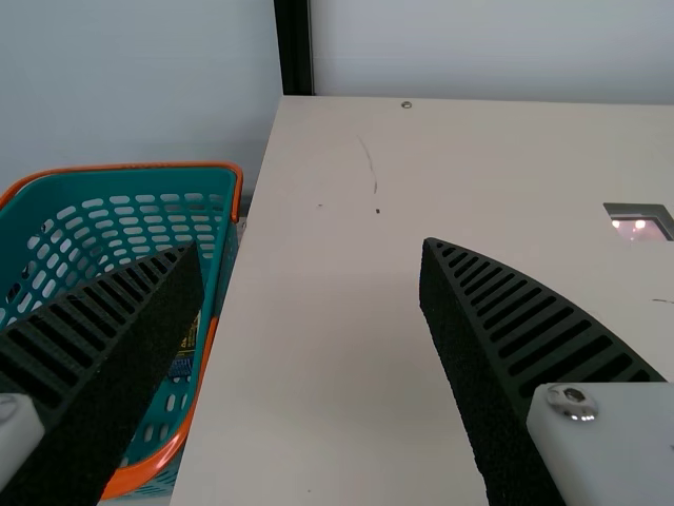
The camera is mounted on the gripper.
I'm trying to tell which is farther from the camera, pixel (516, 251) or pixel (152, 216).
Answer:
pixel (152, 216)
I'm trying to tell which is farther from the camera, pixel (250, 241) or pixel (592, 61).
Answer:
pixel (592, 61)
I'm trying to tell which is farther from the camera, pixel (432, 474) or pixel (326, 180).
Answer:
pixel (326, 180)
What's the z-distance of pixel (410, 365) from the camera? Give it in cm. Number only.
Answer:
30.3
